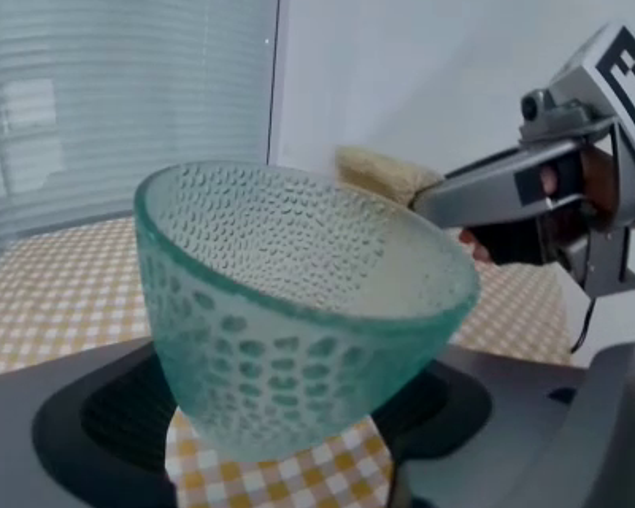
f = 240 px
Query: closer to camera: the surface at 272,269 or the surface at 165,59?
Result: The surface at 272,269.
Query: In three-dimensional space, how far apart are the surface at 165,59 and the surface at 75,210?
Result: About 31.9 centimetres.
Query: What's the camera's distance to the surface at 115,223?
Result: About 30.6 centimetres.
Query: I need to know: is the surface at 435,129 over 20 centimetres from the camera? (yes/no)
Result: Yes.
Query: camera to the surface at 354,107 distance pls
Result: About 57.6 centimetres.
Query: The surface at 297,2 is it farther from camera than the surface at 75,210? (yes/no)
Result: Yes.
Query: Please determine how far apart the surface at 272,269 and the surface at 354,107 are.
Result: About 63.3 centimetres.
